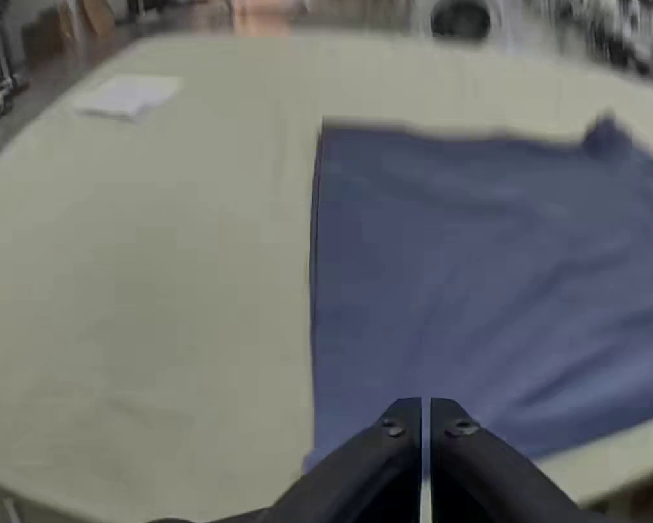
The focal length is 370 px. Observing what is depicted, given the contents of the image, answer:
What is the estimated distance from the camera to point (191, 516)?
19.9 centimetres

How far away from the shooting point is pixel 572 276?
304mm

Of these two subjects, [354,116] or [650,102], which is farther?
[650,102]

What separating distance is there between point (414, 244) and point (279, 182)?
0.16m

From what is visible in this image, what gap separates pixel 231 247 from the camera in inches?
13.00

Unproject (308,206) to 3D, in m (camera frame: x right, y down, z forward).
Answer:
(-0.018, -0.054, 0.363)

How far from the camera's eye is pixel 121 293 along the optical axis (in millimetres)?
299

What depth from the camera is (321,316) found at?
28.9 centimetres

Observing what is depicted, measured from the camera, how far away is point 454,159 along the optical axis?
418mm

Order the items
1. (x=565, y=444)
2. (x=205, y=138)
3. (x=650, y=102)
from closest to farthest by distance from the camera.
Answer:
(x=565, y=444) < (x=205, y=138) < (x=650, y=102)

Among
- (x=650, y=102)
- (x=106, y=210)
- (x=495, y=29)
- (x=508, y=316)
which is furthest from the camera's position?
(x=495, y=29)

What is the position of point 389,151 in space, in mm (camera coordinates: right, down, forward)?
(73, -133, 421)

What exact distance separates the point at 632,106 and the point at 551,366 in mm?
786

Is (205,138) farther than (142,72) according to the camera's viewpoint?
No

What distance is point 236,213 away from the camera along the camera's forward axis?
1.172 ft

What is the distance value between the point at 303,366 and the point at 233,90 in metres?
0.44

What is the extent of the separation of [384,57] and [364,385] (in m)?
0.62

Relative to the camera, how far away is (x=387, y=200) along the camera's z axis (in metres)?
0.37

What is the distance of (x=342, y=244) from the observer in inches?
13.07

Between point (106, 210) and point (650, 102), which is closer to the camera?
point (106, 210)

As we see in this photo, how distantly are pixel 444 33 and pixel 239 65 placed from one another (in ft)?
5.47

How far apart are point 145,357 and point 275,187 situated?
210 mm

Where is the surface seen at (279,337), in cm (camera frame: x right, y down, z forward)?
(-3.7, 5.8, 27.8)
